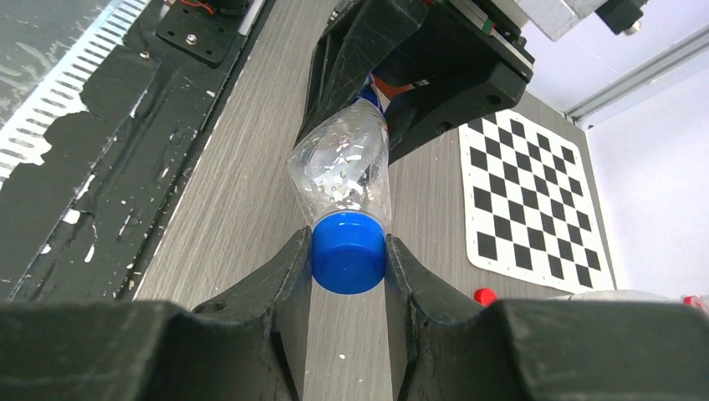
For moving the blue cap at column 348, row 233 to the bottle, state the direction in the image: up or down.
up
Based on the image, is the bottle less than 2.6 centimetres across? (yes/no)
no
